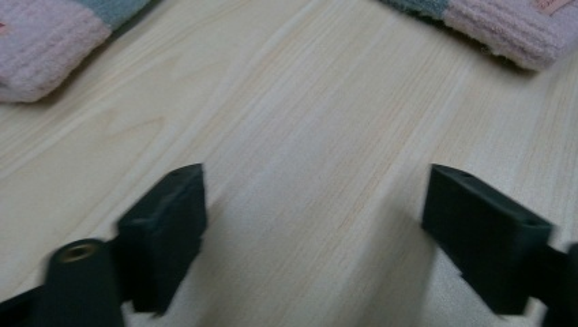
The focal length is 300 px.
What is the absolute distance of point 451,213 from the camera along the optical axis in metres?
0.079

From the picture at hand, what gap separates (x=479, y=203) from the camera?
0.069 metres

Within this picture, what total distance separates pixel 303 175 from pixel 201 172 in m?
0.041

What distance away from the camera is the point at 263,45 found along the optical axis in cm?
14.6

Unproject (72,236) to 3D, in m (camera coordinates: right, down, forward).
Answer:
(-0.075, 0.025, 0.102)

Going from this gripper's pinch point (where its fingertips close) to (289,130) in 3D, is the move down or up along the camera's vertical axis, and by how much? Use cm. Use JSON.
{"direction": "up", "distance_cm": 2.1}

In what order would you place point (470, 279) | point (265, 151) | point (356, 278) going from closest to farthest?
point (470, 279) < point (356, 278) < point (265, 151)

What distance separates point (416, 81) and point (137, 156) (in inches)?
4.93

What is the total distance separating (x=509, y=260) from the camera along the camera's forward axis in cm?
6.2

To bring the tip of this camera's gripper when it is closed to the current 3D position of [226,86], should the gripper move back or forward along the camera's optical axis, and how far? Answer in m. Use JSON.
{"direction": "forward", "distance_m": 0.020}

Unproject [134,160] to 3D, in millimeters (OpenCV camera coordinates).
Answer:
(-61, -1, 116)

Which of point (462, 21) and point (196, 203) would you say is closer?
point (196, 203)

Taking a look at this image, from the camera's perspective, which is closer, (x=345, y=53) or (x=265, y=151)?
(x=265, y=151)

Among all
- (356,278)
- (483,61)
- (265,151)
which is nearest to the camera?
(356,278)

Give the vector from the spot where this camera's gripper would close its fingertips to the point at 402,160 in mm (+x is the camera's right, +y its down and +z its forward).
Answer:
(35, -9, 3)

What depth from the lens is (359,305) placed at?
9.2 centimetres

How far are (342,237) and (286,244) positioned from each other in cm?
1.9

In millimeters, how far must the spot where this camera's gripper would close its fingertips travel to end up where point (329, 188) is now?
6

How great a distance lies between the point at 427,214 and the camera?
9.4cm

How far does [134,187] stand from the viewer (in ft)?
0.363

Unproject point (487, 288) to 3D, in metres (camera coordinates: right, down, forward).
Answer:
(0.046, 0.029, 0.068)

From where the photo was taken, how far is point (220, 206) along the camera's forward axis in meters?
0.107

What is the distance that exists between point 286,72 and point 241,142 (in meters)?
0.042

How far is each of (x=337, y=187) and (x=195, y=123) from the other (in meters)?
0.064

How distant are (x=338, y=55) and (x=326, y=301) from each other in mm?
109

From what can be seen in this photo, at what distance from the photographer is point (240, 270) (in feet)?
0.318

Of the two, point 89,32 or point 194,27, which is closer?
point 89,32
